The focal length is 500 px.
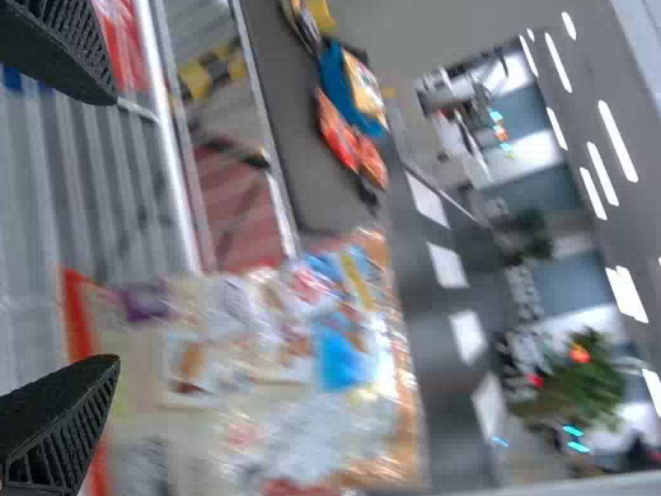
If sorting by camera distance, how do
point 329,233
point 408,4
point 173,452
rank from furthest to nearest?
1. point 408,4
2. point 329,233
3. point 173,452

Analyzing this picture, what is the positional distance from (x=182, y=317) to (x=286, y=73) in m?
1.126

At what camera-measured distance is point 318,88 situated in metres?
1.458

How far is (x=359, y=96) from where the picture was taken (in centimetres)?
149.2

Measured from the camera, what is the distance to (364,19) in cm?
178.3

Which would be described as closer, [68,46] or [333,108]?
[68,46]

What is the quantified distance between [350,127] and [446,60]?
32.01 inches

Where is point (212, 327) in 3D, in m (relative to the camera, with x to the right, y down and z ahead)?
(-0.064, 0.043, 0.272)

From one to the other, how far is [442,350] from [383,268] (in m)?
4.951

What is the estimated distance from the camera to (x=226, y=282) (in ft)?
0.952

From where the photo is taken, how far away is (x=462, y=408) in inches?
196.29

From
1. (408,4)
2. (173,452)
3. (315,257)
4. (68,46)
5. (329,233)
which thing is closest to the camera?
(68,46)

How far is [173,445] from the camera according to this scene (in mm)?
259

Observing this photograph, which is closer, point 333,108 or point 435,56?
point 333,108

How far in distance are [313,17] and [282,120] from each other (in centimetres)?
68.9

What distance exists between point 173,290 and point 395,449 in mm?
156

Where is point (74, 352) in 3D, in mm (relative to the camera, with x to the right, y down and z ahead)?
(-145, 59, 280)

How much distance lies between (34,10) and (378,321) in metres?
0.246

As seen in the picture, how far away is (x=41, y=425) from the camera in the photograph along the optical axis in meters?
0.113

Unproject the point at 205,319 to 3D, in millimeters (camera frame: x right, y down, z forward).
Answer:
(-68, 39, 273)

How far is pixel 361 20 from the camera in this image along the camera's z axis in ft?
5.862

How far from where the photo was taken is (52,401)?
0.412 ft

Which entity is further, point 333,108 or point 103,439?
point 333,108
